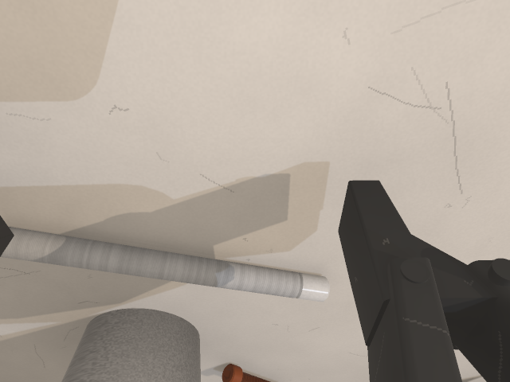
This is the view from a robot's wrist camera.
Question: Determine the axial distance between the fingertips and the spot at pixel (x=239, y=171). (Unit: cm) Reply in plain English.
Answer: Looking down the gripper's axis, the fingertips are behind the spot at pixel (x=239, y=171) by 1.1 cm.

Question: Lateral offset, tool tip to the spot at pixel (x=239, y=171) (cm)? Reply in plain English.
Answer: To line the gripper up with the spot at pixel (x=239, y=171), it needs to move 1.7 cm to the right.

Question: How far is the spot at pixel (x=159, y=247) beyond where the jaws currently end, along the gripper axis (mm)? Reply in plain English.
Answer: Along where the gripper points, the separation between its tips and the spot at pixel (x=159, y=247) is 10 mm.

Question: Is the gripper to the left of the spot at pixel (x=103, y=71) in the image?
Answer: no

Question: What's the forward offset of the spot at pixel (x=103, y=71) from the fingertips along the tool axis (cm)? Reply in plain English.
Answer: Along where the gripper points, the separation between its tips and the spot at pixel (x=103, y=71) is 1.1 cm.

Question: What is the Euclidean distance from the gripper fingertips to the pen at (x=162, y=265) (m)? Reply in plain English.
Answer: The pen at (x=162, y=265) lies roughly 0.028 m from the fingertips.

